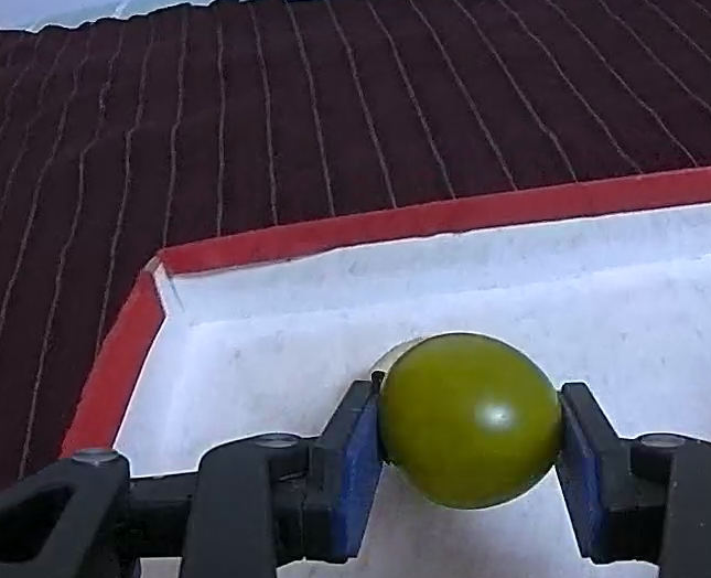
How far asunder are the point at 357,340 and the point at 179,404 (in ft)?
0.206

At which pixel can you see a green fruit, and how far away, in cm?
[472,419], 13.0 cm

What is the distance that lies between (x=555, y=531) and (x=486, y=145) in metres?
0.191

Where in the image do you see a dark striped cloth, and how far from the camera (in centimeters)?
[147, 154], 40.2 centimeters

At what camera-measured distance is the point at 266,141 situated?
1.270 ft

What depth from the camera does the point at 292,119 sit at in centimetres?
39.8

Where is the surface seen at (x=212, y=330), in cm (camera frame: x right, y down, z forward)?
(-5.0, 1.5, 28.3)

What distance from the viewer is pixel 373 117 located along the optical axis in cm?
38.5

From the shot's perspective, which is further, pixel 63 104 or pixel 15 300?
pixel 63 104

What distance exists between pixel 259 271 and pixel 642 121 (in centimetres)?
18.2

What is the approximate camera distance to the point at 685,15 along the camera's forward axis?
0.408 meters

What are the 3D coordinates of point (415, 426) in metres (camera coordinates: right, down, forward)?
(0.009, 0.023, 0.134)

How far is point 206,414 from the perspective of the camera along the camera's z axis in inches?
10.27

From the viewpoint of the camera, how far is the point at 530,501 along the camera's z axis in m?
0.213

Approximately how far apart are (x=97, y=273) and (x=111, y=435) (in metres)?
0.117

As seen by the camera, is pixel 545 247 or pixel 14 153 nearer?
pixel 545 247

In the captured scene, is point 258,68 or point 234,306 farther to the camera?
point 258,68

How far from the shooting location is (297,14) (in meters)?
0.501

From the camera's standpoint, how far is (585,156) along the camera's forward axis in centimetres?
32.8
